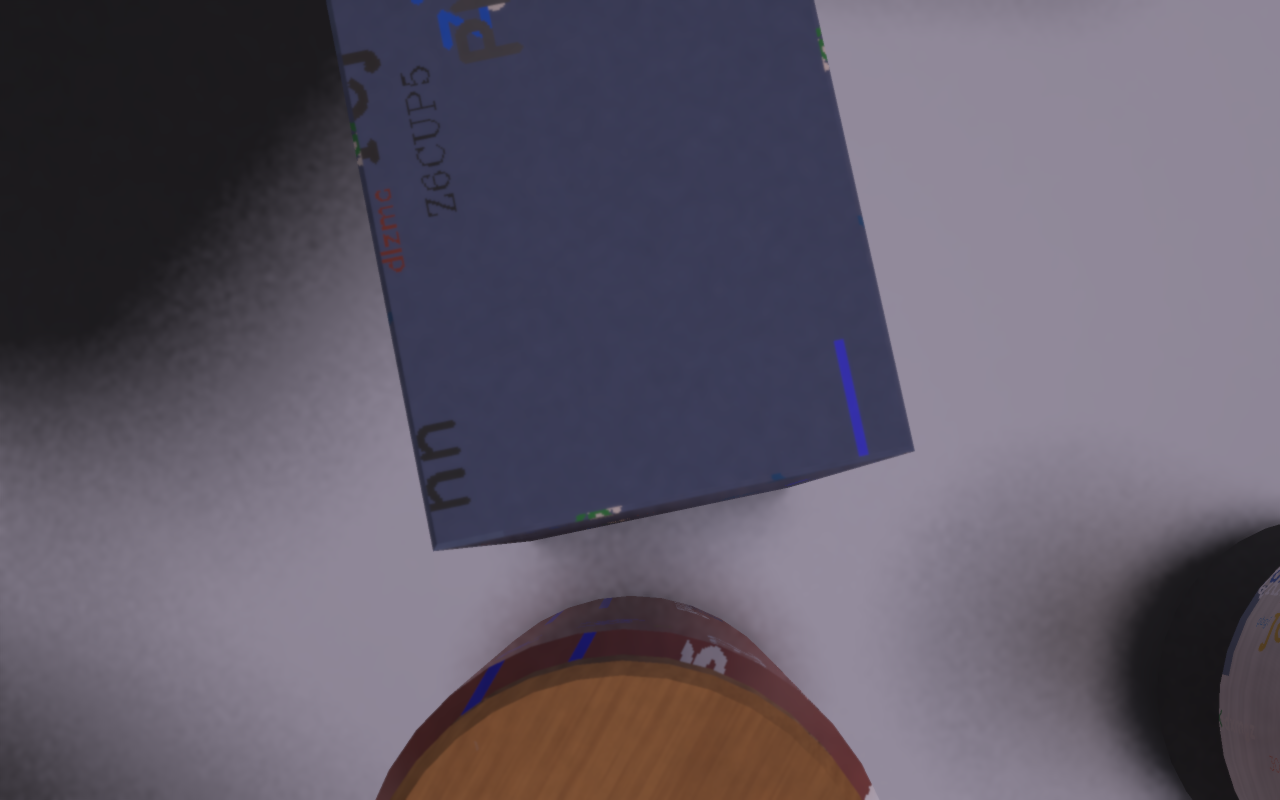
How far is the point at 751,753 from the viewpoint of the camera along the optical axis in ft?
0.730

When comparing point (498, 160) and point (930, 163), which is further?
point (930, 163)

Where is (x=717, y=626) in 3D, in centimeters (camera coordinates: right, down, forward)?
(1.6, 4.7, 31.3)

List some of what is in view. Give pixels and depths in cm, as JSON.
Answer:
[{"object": "box", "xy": [615, 256], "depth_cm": 20.2}]

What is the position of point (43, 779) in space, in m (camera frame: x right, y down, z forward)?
(-0.146, 0.093, 0.369)

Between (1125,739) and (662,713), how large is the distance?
0.190 meters

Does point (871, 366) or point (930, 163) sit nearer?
point (871, 366)

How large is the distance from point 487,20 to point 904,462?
7.95 inches

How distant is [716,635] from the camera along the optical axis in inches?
10.74

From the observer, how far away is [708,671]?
230mm

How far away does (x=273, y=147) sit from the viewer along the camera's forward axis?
382 mm

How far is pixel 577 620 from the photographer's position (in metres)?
0.288

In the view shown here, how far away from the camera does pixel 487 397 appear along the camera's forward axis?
20.1 centimetres

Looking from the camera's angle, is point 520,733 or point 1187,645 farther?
point 1187,645

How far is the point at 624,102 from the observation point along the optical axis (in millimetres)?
204

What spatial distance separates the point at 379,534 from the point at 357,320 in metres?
0.054

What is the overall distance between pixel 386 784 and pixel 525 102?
0.111 m

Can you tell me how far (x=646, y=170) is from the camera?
203 millimetres
